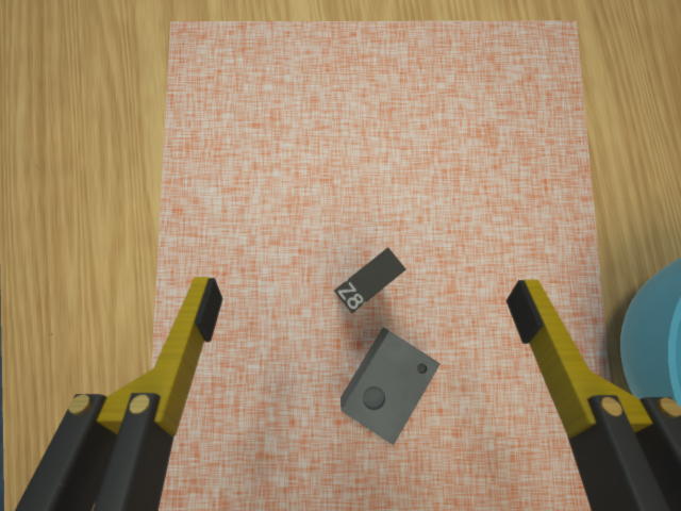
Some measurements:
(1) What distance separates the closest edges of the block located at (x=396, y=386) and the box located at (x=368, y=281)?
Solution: 0.03 m.
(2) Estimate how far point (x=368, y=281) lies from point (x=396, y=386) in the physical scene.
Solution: 0.10 m.
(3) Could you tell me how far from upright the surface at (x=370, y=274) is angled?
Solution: 90 degrees.
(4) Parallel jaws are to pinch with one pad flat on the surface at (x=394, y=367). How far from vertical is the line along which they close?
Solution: 0 degrees.
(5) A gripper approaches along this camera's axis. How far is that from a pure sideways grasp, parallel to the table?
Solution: 83 degrees.
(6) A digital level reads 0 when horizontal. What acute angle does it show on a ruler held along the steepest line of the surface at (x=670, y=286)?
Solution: 88 degrees.
